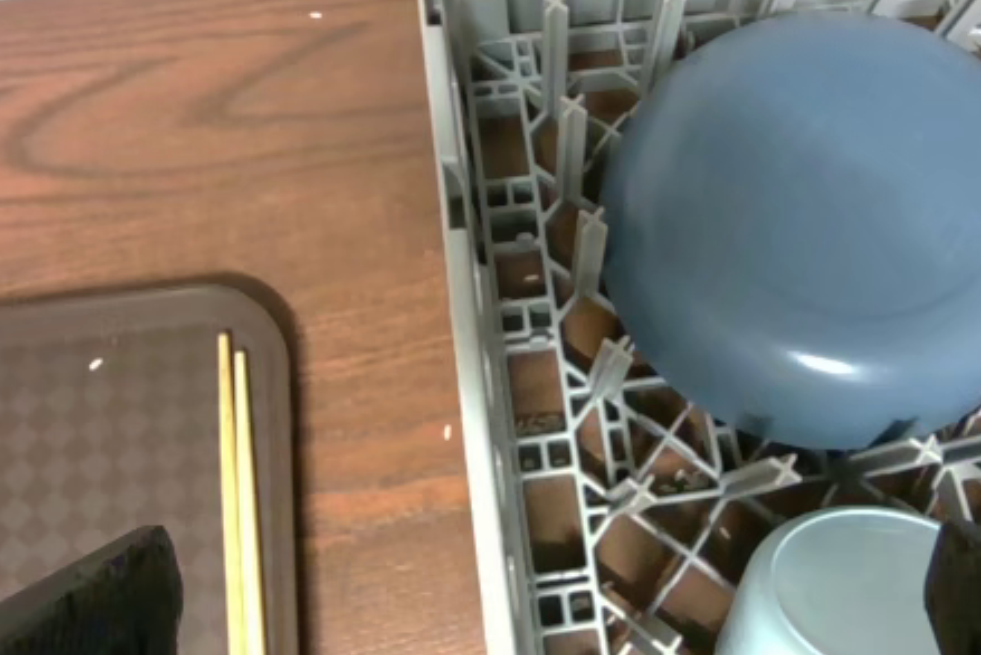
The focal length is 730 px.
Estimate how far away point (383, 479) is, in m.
0.347
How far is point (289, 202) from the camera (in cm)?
38.9
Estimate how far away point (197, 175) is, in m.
0.393
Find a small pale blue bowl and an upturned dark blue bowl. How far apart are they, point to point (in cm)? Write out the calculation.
Small pale blue bowl: at (834, 620), depth ~ 23.4 cm
Upturned dark blue bowl: at (834, 224), depth ~ 27.8 cm
Offset across the image ~ 13.5 cm
Depth offset = 27.8 - 23.4 = 4.4 cm
Straight-line distance = sqrt(offset across the image**2 + depth offset**2) = sqrt(13.5**2 + 4.4**2) = 14.2 cm
